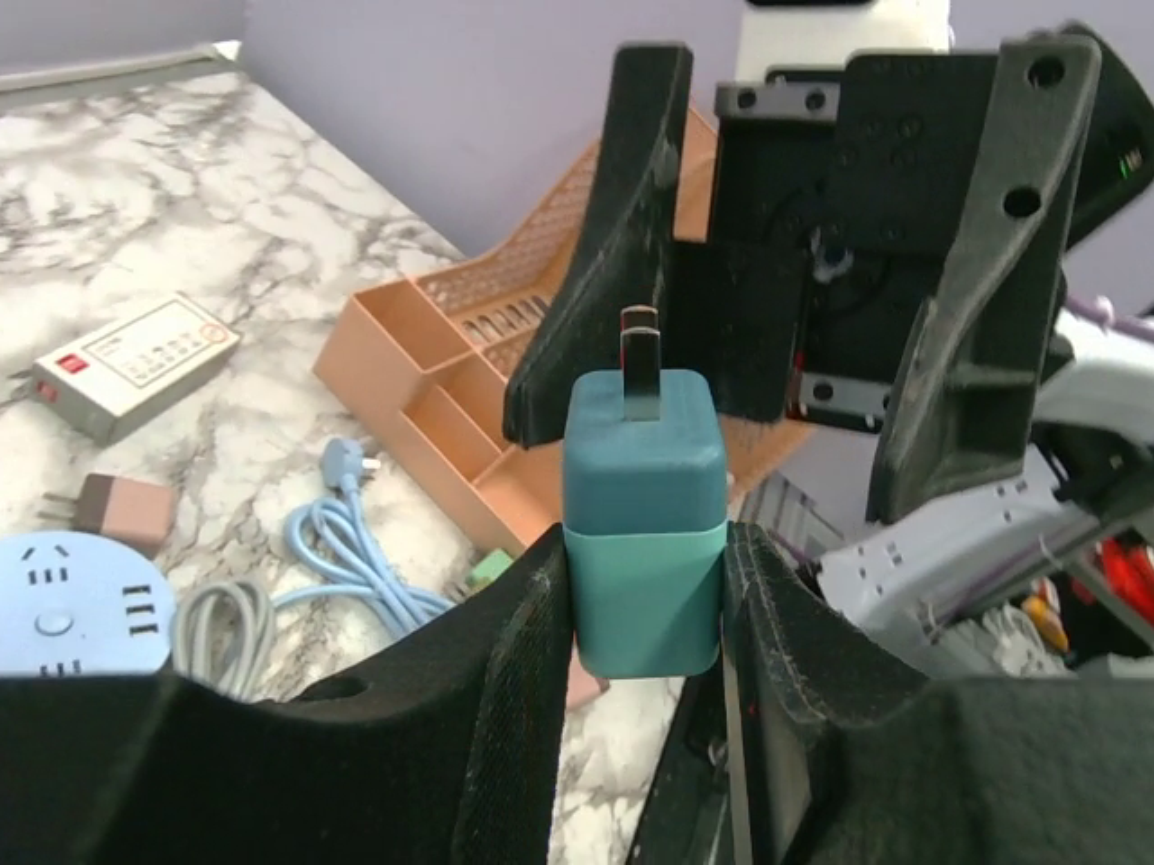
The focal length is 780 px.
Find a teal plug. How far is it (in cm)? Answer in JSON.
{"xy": [646, 476], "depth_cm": 12.0}
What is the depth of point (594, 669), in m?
0.13
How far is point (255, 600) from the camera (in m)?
0.46
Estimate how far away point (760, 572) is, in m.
0.11
